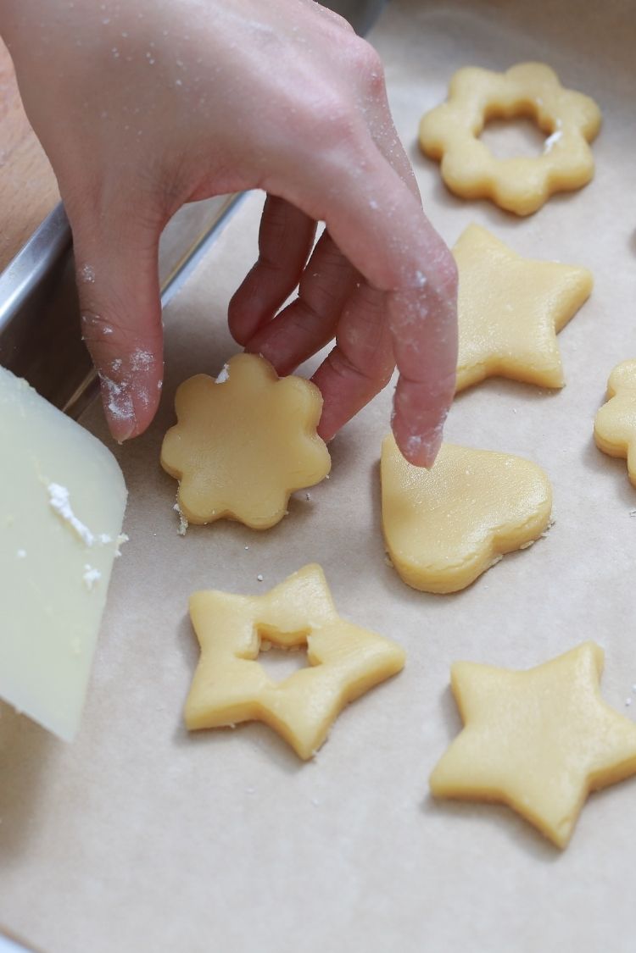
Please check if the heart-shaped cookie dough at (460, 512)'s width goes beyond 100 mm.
No.

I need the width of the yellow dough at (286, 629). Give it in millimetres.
~51 mm.

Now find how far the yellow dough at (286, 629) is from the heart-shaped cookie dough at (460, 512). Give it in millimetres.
~57 mm.

